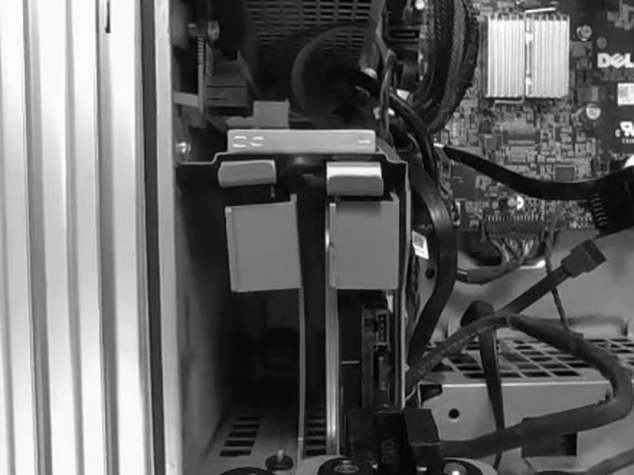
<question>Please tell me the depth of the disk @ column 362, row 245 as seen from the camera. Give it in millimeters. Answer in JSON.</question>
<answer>{"result_mm": 171}</answer>
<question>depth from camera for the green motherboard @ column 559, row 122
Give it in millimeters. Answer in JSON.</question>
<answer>{"result_mm": 304}</answer>
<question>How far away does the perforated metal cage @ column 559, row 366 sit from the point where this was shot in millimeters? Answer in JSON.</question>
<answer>{"result_mm": 255}</answer>
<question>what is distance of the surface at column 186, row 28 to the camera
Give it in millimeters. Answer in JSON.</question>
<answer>{"result_mm": 180}</answer>
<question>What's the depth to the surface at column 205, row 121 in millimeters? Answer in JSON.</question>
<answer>{"result_mm": 186}</answer>
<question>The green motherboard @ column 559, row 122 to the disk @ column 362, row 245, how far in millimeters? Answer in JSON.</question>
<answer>{"result_mm": 189}</answer>
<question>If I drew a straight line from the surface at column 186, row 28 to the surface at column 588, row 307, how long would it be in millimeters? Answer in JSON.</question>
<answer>{"result_mm": 263}</answer>
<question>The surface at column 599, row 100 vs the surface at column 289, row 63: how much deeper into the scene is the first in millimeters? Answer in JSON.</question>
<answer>{"result_mm": 47}</answer>
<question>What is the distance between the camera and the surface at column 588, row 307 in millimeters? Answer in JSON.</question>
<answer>{"result_mm": 319}</answer>
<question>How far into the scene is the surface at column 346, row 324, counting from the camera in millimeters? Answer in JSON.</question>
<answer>{"result_mm": 176}</answer>
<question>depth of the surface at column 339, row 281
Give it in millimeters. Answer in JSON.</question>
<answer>{"result_mm": 171}</answer>
